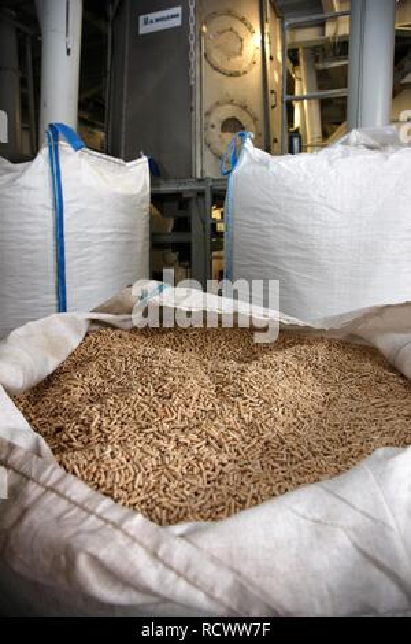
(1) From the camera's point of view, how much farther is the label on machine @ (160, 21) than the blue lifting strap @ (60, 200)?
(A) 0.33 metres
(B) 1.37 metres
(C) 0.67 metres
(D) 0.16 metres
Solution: B
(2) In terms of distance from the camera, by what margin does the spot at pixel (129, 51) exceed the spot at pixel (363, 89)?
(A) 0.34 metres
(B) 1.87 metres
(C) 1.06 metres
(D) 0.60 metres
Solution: C
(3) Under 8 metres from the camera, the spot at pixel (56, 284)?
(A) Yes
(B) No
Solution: A
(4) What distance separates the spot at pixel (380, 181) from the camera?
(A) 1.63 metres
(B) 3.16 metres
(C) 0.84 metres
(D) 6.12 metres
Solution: B
